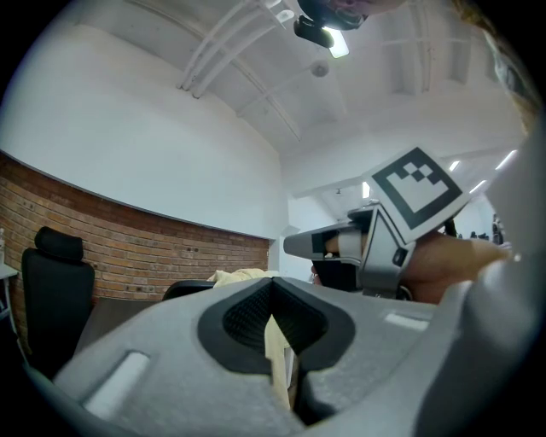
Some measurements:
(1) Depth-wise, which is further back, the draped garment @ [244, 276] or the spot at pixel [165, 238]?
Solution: The spot at pixel [165, 238]
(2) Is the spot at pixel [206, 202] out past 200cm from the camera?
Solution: No
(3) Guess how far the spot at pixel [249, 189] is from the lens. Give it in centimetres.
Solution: ~158.6cm
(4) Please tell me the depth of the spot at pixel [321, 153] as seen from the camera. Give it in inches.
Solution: ~72.4in
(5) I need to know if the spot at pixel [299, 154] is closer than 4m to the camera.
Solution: Yes
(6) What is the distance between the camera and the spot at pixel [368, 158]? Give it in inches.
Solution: ~55.4in
